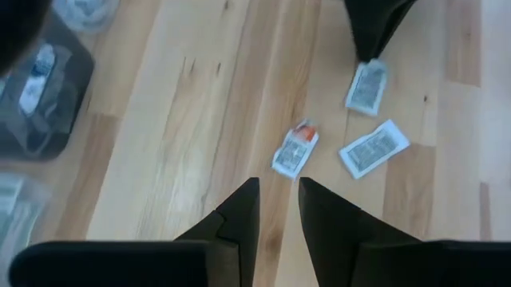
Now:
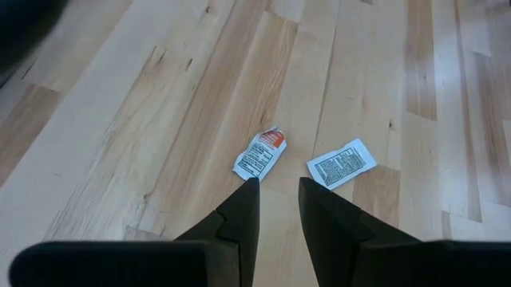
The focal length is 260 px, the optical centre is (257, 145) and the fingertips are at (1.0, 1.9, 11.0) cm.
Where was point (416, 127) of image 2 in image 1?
[455, 96]
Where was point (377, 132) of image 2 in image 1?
[410, 109]
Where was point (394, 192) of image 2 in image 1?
[429, 169]
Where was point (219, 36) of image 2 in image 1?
[241, 33]
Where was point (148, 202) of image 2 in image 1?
[205, 201]
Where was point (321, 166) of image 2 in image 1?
[353, 153]
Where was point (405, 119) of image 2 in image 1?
[442, 89]
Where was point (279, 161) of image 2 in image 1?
[312, 154]
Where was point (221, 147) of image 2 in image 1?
[259, 147]
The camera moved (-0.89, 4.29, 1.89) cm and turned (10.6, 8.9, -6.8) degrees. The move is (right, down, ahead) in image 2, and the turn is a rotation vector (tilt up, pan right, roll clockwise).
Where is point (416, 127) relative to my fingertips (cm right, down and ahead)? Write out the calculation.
In image 1: (455, 96)
Lens distortion: small
Without the rotation = (455, 96) rotated by (-10.6, -8.9, 6.8) degrees = (397, 166)
Parallax in y = 166 - 127 = 39 px
Pixels from centre = 166 - 145 = 21 px
Depth = (focal length · move down - pixels from centre · move ahead) / parallax = (260 · 4.29 - 21 · 1.89) / 39 = (1115.4 - 39.69) / 39 = 1075.71 / 39 = 27.6 cm
Right of the camera ≈ 17.1 cm
Down from the camera ≈ -2.0 cm
From the fingertips = (right, down, depth) - fingertips = (17.1, -2.0, 27.6) - (1.0, 1.9, 11.0) = (16.1, -3.9, 16.6) cm
Would the fingertips close on that exact spot? no
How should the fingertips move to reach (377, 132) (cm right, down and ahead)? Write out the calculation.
In image 1: (410, 109)
Lens distortion: small
Without the rotation = (410, 109) rotated by (-10.6, -8.9, 6.8) degrees = (360, 173)
Parallax in y = 173 - 132 = 41 px
Pixels from centre = 173 - 145 = 28 px
Depth = (focal length · move down - pixels from centre · move ahead) / parallax = (260 · 4.29 - 28 · 1.89) / 41 = (1115.4 - 52.92) / 41 = 1062.48 / 41 = 25.9 cm
Right of the camera ≈ 12.1 cm
Down from the camera ≈ -1.3 cm
From the fingertips = (right, down, depth) - fingertips = (12.1, -1.3, 25.9) - (1.0, 1.9, 11.0) = (11.1, -3.2, 14.9) cm
Would the fingertips close on that exact spot? no
